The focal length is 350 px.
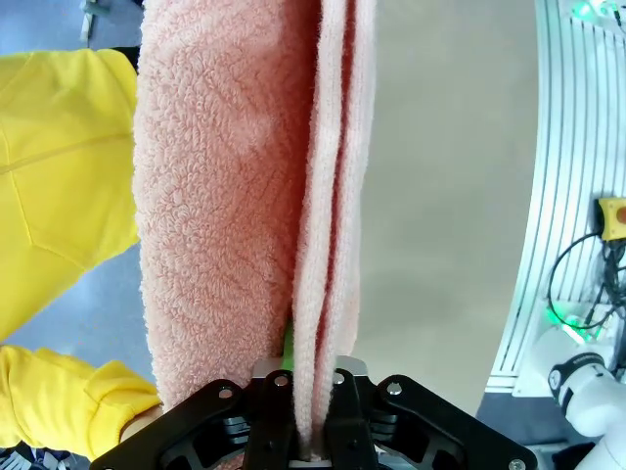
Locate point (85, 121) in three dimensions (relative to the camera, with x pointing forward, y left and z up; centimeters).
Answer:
(40.4, 31.5, 16.5)

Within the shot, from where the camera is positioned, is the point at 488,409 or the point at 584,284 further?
the point at 488,409

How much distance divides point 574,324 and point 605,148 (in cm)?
37.0

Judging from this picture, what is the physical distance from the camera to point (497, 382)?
0.682 meters

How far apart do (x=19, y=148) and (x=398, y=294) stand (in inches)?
22.44

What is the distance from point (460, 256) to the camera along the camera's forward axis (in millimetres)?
499

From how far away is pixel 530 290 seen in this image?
2.039ft

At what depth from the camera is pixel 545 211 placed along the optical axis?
58.2cm

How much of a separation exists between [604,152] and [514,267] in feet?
1.175

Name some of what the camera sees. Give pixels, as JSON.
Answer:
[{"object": "towel", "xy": [293, 196]}]

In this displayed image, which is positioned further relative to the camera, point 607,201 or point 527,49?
point 607,201

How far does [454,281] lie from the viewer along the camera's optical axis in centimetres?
50.9

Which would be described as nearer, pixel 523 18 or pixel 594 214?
pixel 523 18

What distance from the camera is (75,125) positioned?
1.277 feet

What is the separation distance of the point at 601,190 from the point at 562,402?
422 mm

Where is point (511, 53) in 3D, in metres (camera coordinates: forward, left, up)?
(0.413, -0.292, 0.275)

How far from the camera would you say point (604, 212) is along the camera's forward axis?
514mm

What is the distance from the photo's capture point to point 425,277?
0.516 meters
